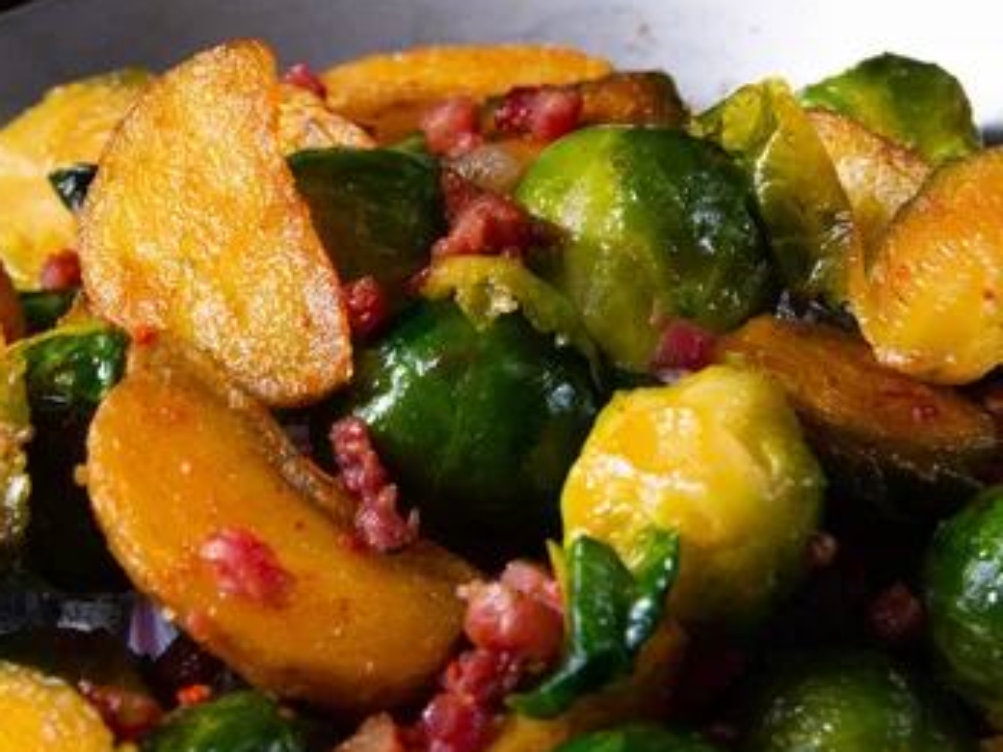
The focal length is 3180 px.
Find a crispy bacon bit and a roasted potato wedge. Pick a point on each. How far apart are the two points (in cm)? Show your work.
Crispy bacon bit: at (371, 490), depth ≈ 39.0 cm
Roasted potato wedge: at (261, 545), depth ≈ 37.4 cm
Difference in the image plane ≈ 1.4 cm
Depth difference = 39.0 − 37.4 = 1.6 cm
Total distance = √(difference in the image plane² + depth difference²) = √(1.4² + 1.6²) = 2.1 cm
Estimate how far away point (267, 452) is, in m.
0.388
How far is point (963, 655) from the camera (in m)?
0.373
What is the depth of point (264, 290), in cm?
40.5
